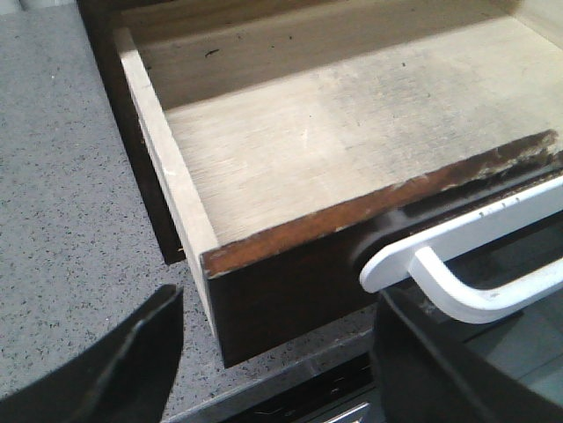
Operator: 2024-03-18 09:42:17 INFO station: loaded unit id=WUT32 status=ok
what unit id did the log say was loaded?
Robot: the loaded unit id is WUT32.
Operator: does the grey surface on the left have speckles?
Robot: yes, it's covered in small dark speckles.
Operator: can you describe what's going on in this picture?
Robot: a drawer with a pale wood inside and a dark front is on or over a speckled grey surface. it has a white handle on the front, and its top edge looks worn. two blurry dark gripper fingers show up at the bottom of the view.
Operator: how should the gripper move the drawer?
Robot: grip the handle and pull gently
Operator: Report the depth value at the bare pale wood floor at x=353, y=131. (in cm) No need to be exact. Say it as you would aloud.
Robot: Twenty-eight centimetres
